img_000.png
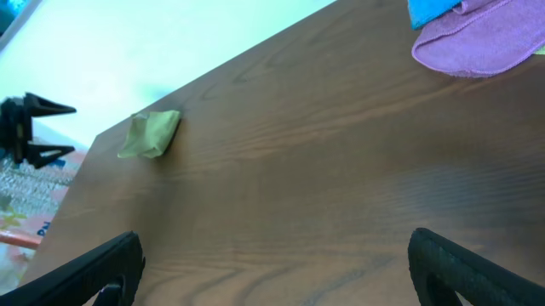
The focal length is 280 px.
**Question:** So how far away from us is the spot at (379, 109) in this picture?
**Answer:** 382 mm

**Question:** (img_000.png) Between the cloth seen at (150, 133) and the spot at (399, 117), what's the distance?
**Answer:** 539 mm

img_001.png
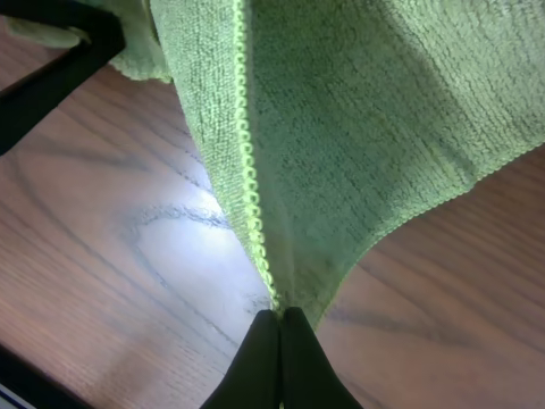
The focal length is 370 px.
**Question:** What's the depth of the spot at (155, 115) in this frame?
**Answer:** 198 mm

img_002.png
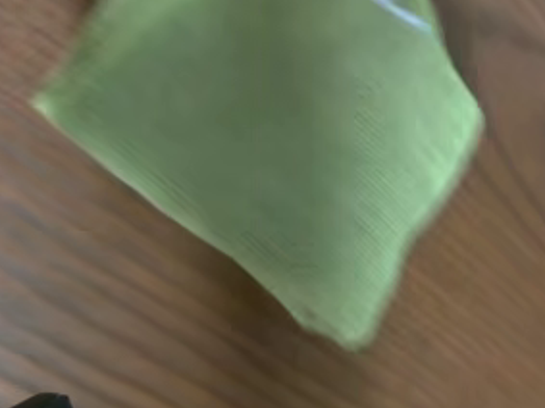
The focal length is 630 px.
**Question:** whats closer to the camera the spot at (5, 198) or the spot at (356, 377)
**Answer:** the spot at (5, 198)

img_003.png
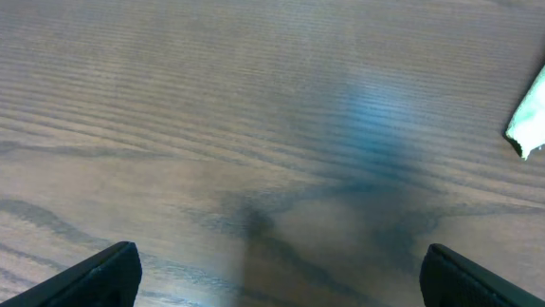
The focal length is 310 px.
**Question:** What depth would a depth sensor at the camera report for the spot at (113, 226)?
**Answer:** 197 mm

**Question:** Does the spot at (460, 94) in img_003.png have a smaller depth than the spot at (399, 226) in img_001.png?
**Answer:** no

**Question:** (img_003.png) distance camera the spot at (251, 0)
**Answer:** 279 mm

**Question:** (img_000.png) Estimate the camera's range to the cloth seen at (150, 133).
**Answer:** 655 mm

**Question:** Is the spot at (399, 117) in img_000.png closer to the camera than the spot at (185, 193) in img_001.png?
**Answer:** no

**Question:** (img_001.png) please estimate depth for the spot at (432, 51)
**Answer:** 145 mm

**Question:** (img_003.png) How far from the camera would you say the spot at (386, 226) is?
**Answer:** 187 mm

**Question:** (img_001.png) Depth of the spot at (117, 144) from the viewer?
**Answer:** 210 mm

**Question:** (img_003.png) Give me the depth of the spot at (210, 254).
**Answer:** 186 mm

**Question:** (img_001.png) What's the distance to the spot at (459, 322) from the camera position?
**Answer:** 181 mm

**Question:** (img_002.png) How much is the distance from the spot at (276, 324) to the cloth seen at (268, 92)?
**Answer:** 100 mm

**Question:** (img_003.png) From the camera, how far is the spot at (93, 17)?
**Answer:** 282 mm

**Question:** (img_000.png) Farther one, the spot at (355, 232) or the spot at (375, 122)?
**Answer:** the spot at (375, 122)

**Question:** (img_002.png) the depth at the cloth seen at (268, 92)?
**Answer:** 267 mm

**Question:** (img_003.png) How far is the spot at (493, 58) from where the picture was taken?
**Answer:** 236 mm

